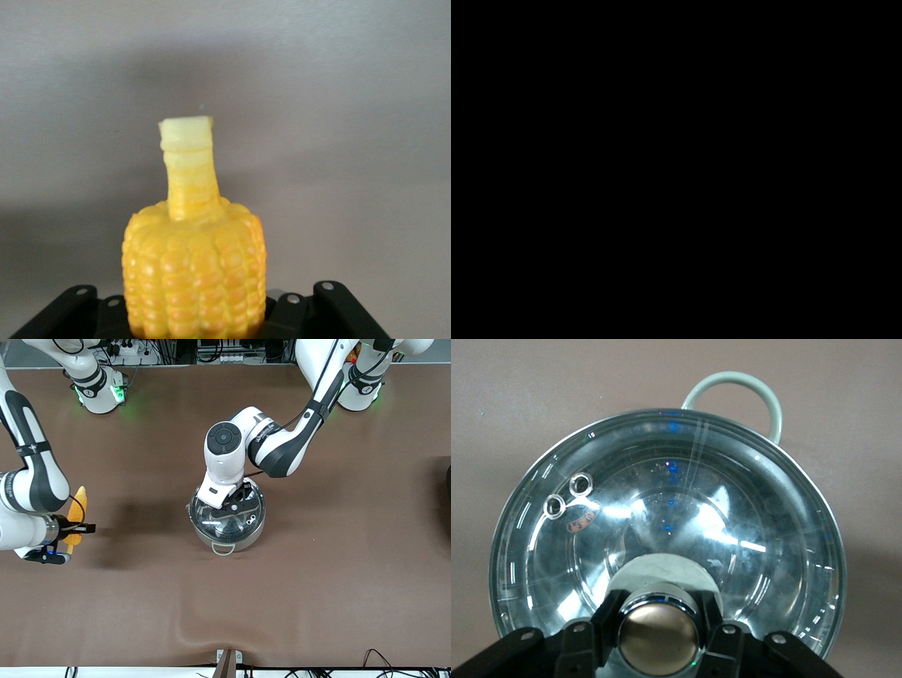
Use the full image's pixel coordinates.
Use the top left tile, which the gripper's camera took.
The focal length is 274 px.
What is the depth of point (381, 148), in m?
0.237
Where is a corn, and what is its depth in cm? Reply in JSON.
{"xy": [193, 283], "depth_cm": 8.3}
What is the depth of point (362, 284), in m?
0.307
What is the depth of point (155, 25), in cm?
20.5
